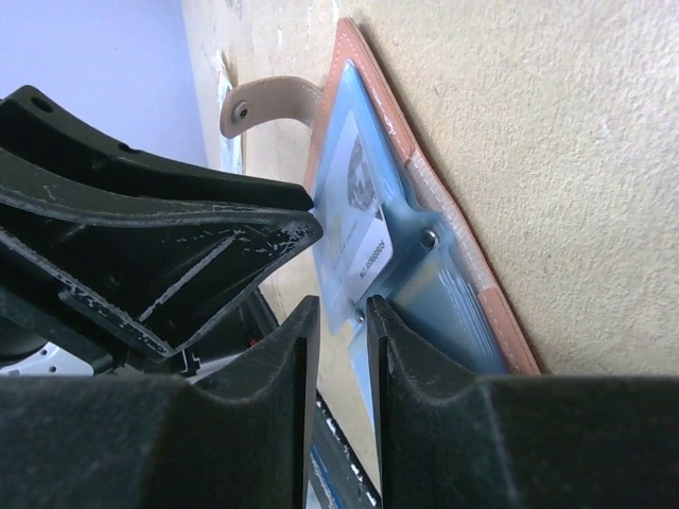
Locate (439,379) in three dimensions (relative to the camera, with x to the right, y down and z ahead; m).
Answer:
(0.017, 0.022, 0.076)

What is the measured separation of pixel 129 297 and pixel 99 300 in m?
0.012

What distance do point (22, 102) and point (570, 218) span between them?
18.3cm

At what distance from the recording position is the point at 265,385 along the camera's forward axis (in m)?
0.071

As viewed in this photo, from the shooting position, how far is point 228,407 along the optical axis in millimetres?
44

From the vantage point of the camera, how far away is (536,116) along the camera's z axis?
3.33 inches

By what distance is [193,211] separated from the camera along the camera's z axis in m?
0.150

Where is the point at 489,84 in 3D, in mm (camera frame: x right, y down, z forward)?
(32, -40, 94)

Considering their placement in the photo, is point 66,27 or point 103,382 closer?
point 103,382

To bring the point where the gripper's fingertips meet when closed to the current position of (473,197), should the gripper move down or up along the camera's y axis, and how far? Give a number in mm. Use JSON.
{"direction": "up", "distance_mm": 32}

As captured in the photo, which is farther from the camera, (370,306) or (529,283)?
(370,306)

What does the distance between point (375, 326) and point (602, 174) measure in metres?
0.064

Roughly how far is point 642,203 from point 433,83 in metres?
0.063

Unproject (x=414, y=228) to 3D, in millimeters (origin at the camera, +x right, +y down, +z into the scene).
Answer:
(19, -9, 117)

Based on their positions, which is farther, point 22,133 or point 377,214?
point 22,133

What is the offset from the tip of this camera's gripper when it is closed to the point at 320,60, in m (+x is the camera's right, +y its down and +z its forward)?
(-0.010, -0.100, 0.025)

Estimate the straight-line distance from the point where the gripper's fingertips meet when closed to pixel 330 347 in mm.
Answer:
106

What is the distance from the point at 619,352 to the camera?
7.8cm

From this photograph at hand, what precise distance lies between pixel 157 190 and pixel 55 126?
0.041 m

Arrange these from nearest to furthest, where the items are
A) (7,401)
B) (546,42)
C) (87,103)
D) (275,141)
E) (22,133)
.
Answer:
1. (7,401)
2. (546,42)
3. (22,133)
4. (275,141)
5. (87,103)

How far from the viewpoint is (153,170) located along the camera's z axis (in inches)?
6.70

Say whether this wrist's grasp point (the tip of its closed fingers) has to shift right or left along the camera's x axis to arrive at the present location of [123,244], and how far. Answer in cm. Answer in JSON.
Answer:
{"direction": "left", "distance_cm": 8.0}

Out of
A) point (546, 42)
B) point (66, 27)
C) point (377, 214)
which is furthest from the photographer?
point (66, 27)

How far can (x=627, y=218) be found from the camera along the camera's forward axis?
0.236 ft

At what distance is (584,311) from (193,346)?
1.300 feet

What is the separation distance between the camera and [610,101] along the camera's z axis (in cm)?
7.0

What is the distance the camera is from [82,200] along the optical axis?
13.4 centimetres
